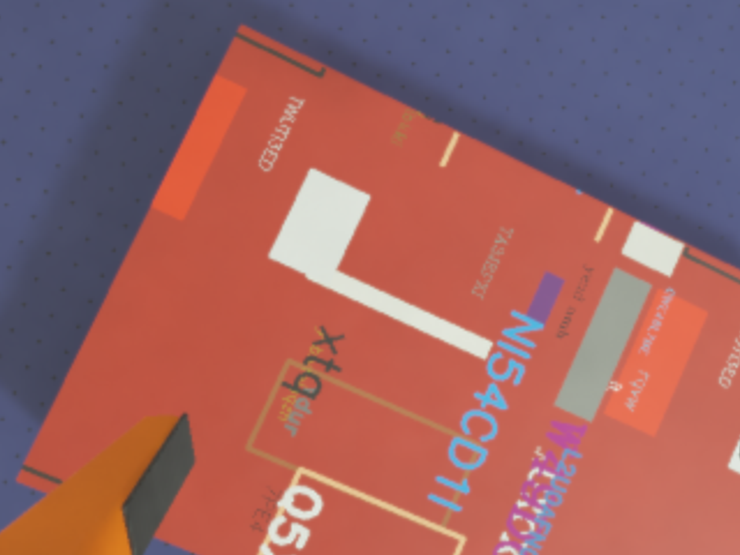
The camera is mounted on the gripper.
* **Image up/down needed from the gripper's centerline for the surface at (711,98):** up
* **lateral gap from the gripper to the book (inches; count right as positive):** -0.3
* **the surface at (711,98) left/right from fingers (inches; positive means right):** 3.6
